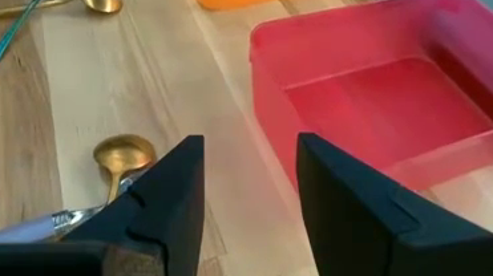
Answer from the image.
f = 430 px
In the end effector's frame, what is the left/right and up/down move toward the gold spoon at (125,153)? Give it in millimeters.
Left 68 millimeters, then down 92 millimeters.

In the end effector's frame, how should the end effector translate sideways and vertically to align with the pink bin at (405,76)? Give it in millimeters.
Right 150 millimeters, then down 67 millimeters.

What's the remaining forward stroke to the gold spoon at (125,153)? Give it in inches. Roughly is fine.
6 inches.

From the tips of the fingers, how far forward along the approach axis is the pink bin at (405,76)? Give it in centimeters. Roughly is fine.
24 centimeters.

